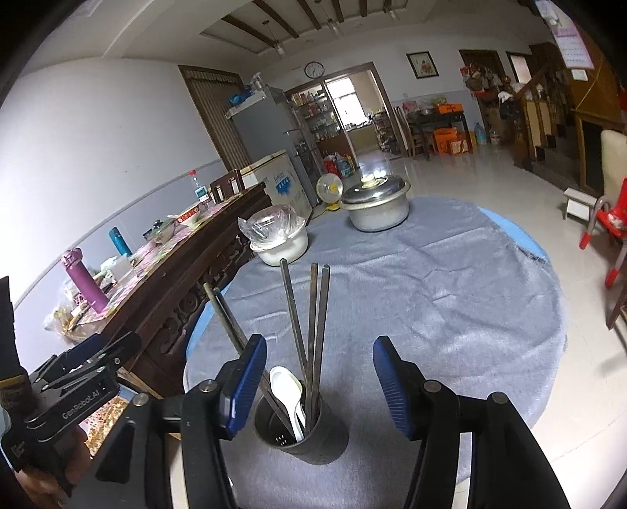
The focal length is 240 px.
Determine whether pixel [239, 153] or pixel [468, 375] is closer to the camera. pixel [468, 375]
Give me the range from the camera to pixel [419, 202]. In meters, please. 0.72
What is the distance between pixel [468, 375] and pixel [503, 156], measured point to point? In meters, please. 4.02
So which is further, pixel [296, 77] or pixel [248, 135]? pixel [296, 77]
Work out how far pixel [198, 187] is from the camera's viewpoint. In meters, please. 1.05
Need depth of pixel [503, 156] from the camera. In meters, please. 2.52
